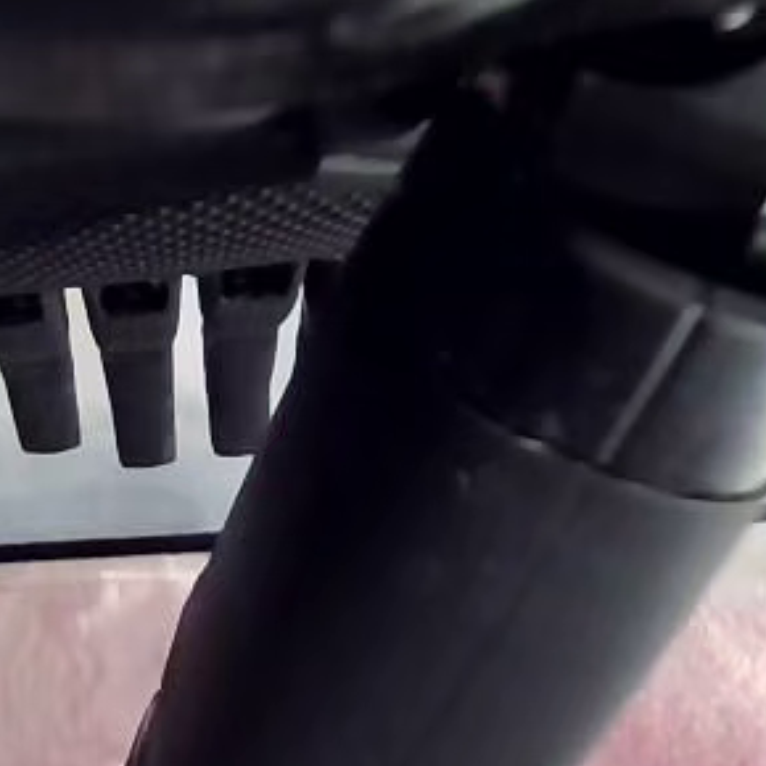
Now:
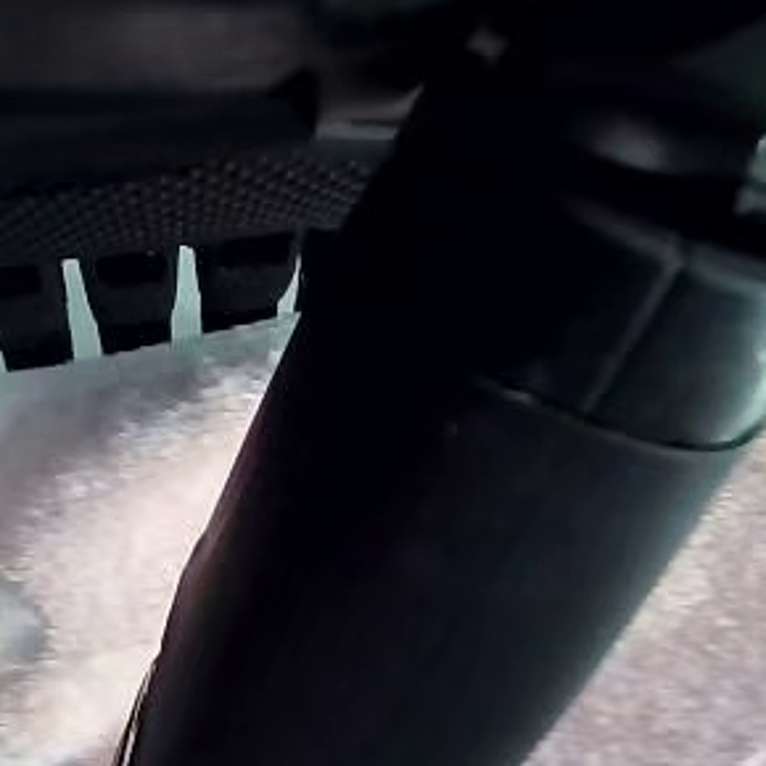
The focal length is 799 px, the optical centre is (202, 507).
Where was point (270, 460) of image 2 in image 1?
on the gripper
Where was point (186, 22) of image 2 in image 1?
on the gripper
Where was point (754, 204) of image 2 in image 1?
on the gripper
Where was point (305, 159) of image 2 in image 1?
on the gripper
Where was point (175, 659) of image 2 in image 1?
on the gripper
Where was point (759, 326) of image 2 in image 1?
on the gripper
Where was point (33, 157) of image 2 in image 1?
on the gripper
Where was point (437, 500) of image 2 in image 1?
on the gripper
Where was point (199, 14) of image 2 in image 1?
on the gripper
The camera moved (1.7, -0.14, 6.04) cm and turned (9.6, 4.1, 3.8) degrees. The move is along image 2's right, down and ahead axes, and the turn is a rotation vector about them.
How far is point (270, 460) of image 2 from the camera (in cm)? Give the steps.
Same point in image 1: it moves with the camera, so can't triangulate
Depth ≈ 5.5 cm
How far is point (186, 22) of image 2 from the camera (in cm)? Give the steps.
Same point in image 1: it moves with the camera, so can't triangulate
Depth ≈ 4.5 cm
